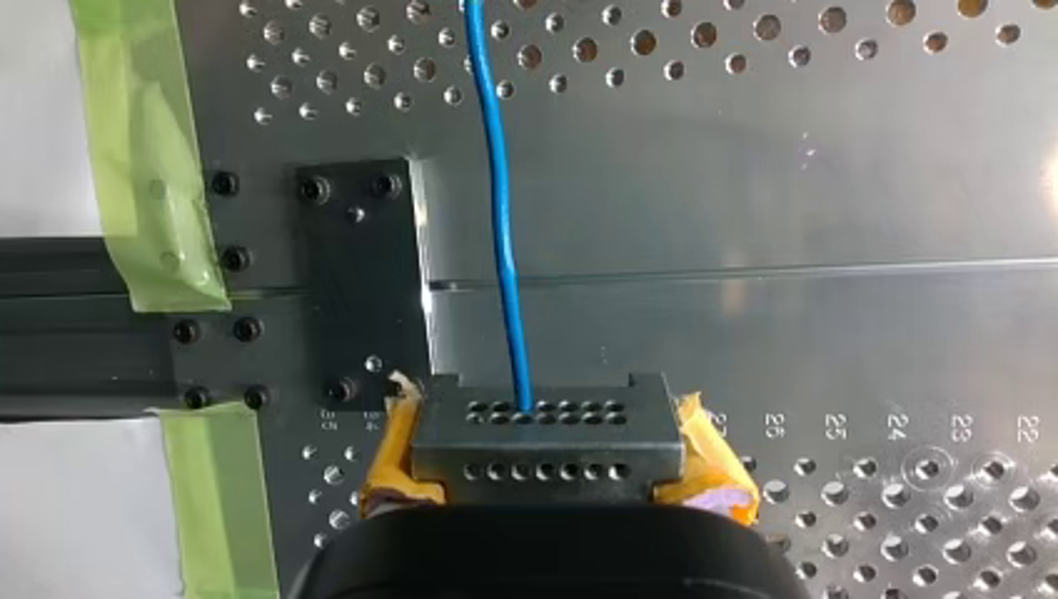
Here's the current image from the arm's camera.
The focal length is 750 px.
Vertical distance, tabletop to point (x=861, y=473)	0 cm
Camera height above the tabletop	27 cm
